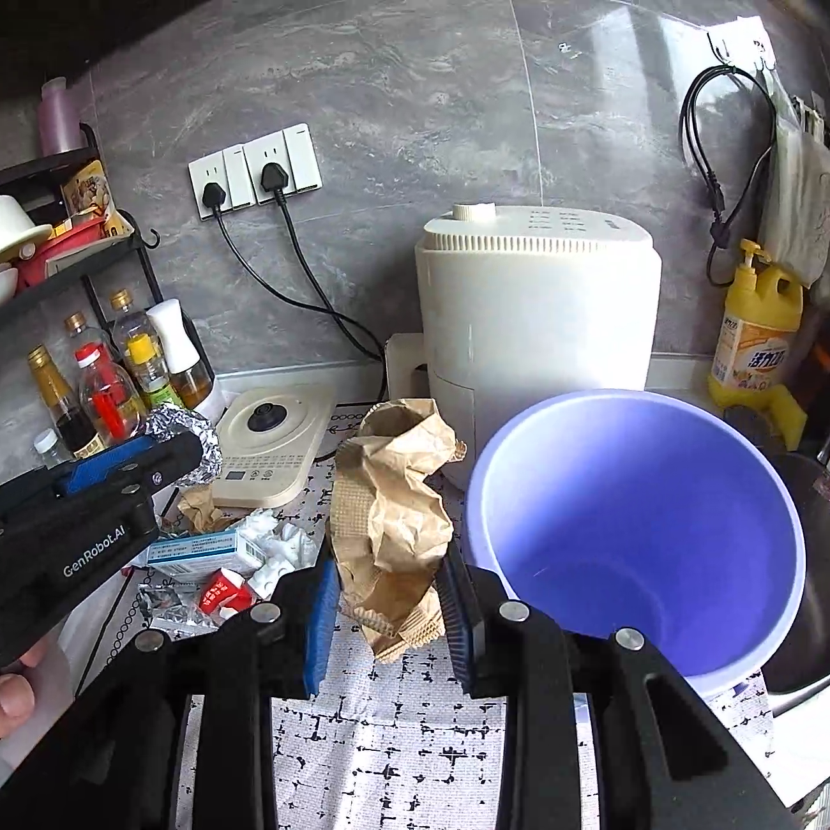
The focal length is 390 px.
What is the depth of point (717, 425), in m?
0.18
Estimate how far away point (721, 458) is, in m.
0.18
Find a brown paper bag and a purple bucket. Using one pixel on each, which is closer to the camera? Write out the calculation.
Brown paper bag: at (391, 528), depth ≈ 11.6 cm
Purple bucket: at (614, 508), depth ≈ 25.9 cm
Compare the depths: 11.6 < 25.9
Closer to the camera: brown paper bag
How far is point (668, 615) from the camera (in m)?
0.22
